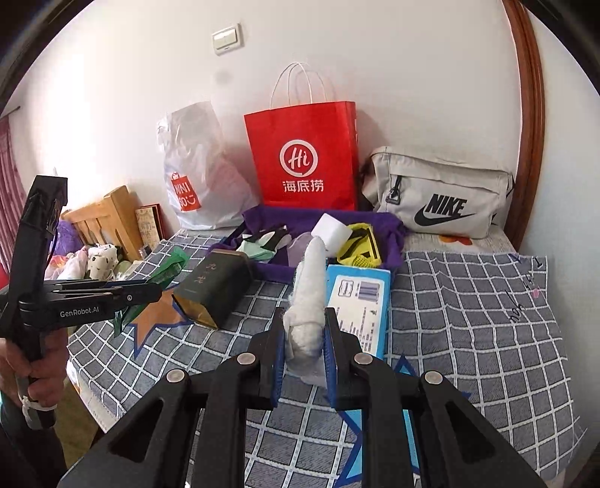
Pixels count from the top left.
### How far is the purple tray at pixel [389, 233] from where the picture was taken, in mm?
418 mm

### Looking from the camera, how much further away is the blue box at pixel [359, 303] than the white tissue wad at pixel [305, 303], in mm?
145 mm

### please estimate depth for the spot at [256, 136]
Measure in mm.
459 mm

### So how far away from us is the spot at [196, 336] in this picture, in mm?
313 mm

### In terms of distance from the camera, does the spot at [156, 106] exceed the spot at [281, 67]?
yes

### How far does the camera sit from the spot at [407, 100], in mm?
419 mm

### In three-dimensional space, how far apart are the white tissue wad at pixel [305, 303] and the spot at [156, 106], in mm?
865 mm

